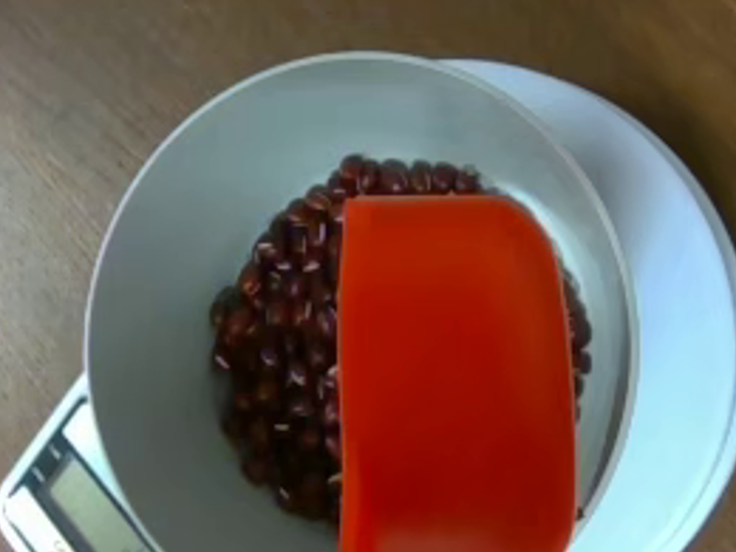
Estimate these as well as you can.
> From the camera, how far is the spot at x=281, y=230? Give it in cm.
23.6 centimetres.
> Okay, the spot at x=692, y=550 versus the spot at x=683, y=397: which one's closer to the camera?
The spot at x=683, y=397.
> Can you measure the spot at x=287, y=100 to the spot at x=728, y=38? Give it in cm.
12.5 centimetres.
> What's the depth of the spot at x=281, y=499 in this frame? Give it in cm.
22.8 centimetres.
> How far is it from the spot at x=281, y=499 over to the spot at x=281, y=230? Give it in cm.
6.8 centimetres.
> Which one is deeper in the image, the spot at x=728, y=38 or the spot at x=287, y=100?
The spot at x=728, y=38.
> camera to the spot at x=488, y=165 distance pls
Give it in cm.
21.7 centimetres.
